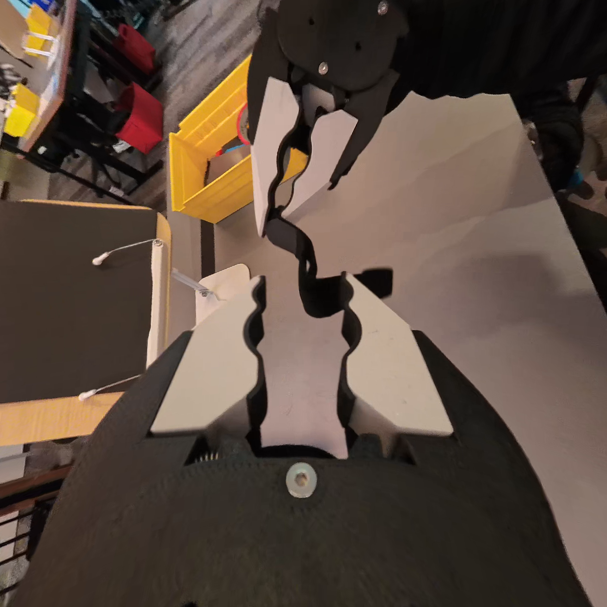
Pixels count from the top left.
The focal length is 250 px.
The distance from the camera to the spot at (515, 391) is 29.0cm.
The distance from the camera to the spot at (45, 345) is 34.2cm.
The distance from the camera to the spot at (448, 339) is 33.1cm.
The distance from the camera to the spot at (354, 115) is 16.7cm.
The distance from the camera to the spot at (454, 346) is 32.6cm.
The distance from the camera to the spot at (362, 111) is 16.6cm.
